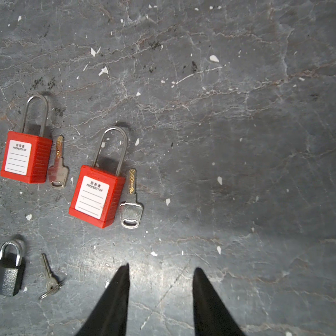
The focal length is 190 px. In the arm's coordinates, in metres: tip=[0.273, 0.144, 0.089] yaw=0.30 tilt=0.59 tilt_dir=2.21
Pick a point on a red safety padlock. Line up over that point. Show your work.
Red safety padlock: at (27, 157)
Going straight down, the gripper lands at: (177, 234)
Error right in the image: about -0.147 m
Error up in the image: about 0.069 m
Image right, in the arm's axes = (cos(yaw), sin(yaw)) = (cos(0.30), sin(0.30)) = (0.955, 0.296)
Image up, in the arm's axes = (-sin(yaw), cos(yaw)) = (-0.296, 0.955)
Move = error right * image right + error up * image up = -0.147 * (0.955, 0.296) + 0.069 * (-0.296, 0.955) = (-0.161, 0.022) m
New position = tip + move = (0.273, 0.144) + (-0.161, 0.022) = (0.112, 0.166) m
Length of the move = sqrt((-0.161)^2 + 0.022^2) = 0.162 m
Lined up already (within 0.02 m)? 0.162 >= 0.02, so no
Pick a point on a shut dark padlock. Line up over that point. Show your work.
Shut dark padlock: at (6, 276)
Going straight down, the gripper lands at: (177, 234)
Error right in the image: about -0.177 m
Error up in the image: about -0.046 m
Image right, in the arm's axes = (cos(yaw), sin(yaw)) = (cos(0.30), sin(0.30)) = (0.955, 0.296)
Image up, in the arm's axes = (-sin(yaw), cos(yaw)) = (-0.296, 0.955)
Move = error right * image right + error up * image up = -0.177 * (0.955, 0.296) + (-0.046) * (-0.296, 0.955) = (-0.155, -0.096) m
New position = tip + move = (0.273, 0.144) + (-0.155, -0.096) = (0.118, 0.048) m
Length of the move = sqrt((-0.155)^2 + (-0.096)^2) = 0.182 m
Lined up already (within 0.02 m)? 0.182 >= 0.02, so no
